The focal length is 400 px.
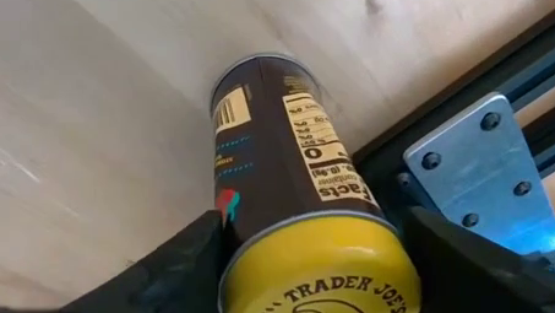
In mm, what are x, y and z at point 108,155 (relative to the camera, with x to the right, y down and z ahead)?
(-78, 0, 181)

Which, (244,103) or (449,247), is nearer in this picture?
(449,247)

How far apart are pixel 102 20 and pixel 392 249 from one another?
13.1 cm

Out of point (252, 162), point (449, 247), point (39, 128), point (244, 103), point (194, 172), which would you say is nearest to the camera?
point (449, 247)

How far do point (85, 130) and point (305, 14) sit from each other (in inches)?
4.20

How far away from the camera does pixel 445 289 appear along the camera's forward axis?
83 mm

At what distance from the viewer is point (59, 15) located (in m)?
0.144

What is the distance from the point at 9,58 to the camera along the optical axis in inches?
5.89

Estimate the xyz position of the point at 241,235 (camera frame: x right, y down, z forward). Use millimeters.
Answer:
(-8, 18, 90)

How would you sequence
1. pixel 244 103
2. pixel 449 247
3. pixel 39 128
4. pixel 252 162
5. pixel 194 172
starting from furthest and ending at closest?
pixel 194 172
pixel 39 128
pixel 244 103
pixel 252 162
pixel 449 247

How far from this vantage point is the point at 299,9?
6.24 inches

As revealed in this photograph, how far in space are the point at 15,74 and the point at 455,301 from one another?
169mm

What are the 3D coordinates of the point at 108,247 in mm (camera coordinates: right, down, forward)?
(-92, 50, 213)

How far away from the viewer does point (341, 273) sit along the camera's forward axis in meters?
0.080

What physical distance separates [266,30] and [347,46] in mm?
36

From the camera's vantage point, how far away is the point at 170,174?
0.193 meters

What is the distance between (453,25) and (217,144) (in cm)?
11.7

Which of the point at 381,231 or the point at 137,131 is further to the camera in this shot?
the point at 137,131

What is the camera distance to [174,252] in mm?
77

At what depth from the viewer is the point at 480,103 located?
0.175 meters

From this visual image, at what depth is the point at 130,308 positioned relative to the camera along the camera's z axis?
57 millimetres

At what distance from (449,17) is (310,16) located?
61 millimetres

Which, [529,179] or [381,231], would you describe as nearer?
[381,231]
